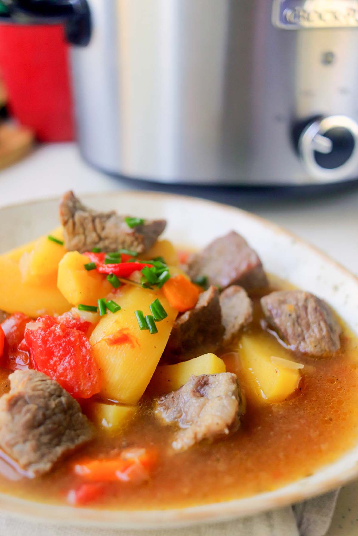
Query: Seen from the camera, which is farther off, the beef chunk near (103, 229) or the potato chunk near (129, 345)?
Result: the beef chunk
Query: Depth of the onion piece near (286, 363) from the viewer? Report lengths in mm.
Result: about 349 mm
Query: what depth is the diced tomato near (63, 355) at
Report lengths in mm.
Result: about 327 mm
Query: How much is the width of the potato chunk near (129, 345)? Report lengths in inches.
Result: about 1.3 in
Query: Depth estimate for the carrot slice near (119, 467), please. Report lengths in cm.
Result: about 29.5 cm
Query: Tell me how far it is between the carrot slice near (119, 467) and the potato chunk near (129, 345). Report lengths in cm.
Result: about 5.8 cm
